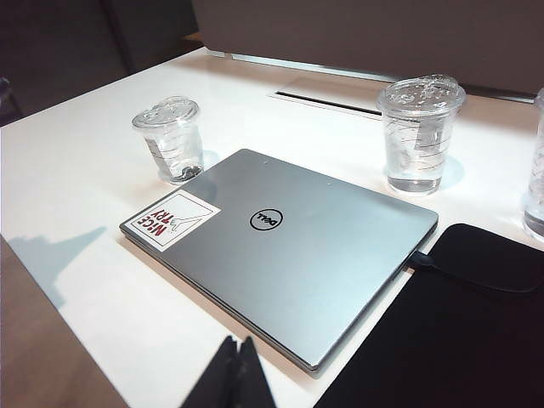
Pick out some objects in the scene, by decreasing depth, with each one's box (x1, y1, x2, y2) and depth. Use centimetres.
1. clear plastic cup: [133, 96, 203, 184]; 53.2 cm
2. clear plastic cup: [377, 75, 466, 196]; 41.3 cm
3. silver laptop: [121, 150, 438, 371]; 41.2 cm
4. black cable: [407, 251, 536, 293]; 38.8 cm
5. black mouse pad: [315, 224, 544, 408]; 32.4 cm

